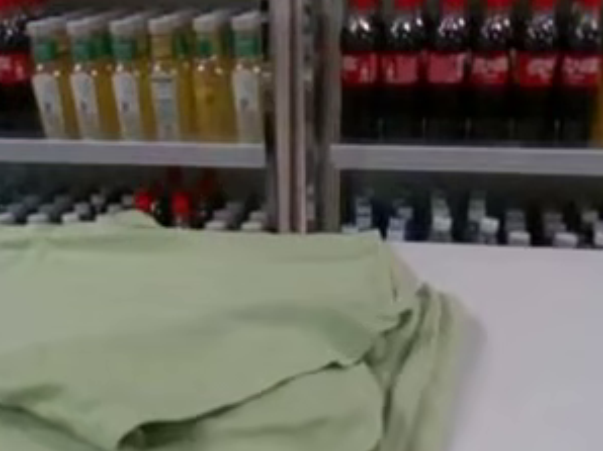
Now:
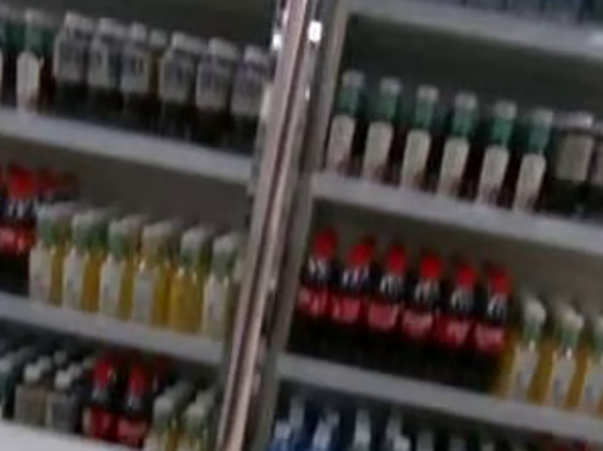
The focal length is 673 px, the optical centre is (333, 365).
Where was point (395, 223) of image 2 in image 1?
out of view
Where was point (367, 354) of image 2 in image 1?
[434, 124]
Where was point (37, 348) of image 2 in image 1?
[71, 196]
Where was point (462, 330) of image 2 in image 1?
[547, 67]
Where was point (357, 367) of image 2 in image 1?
[424, 141]
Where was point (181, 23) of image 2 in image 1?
out of view
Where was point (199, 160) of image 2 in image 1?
out of view
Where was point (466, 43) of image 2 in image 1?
out of view
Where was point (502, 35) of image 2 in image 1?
out of view
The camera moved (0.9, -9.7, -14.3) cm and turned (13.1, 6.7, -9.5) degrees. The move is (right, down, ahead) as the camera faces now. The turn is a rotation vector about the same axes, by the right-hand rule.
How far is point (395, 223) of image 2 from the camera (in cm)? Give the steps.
Same point in image 1: out of view, so can't triangulate
Estimated depth ≈ 154.7 cm
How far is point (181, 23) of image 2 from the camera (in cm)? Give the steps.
Same point in image 1: out of view, so can't triangulate
Estimated depth ≈ 148.5 cm
